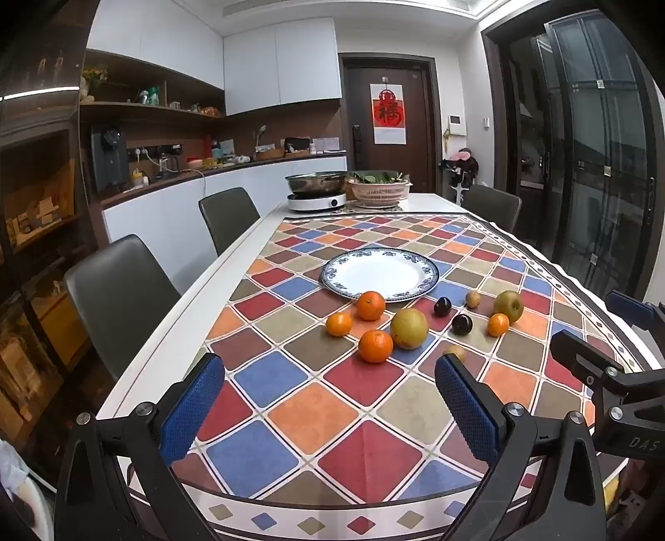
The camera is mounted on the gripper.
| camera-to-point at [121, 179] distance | 0.97 metres |
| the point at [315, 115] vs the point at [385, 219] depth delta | 1.17 metres |
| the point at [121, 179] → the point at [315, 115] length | 1.75 metres |
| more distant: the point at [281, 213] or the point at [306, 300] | the point at [281, 213] |
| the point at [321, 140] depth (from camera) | 2.09 metres |
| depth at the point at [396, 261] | 0.52 metres |
